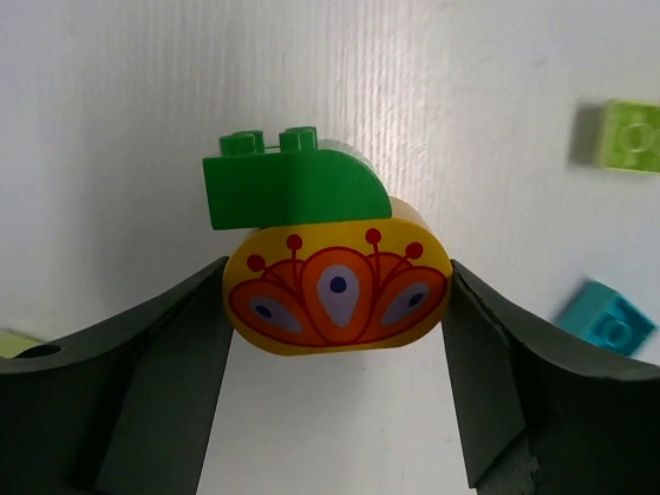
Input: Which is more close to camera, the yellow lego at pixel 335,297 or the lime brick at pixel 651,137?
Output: the yellow lego
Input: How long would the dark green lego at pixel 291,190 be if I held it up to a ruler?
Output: 1.7 inches
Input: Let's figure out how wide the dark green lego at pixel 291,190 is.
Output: 1.0 inches
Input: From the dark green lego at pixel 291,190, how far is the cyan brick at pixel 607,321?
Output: 7.3 inches
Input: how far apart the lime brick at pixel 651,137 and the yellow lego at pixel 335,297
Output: 6.9 inches
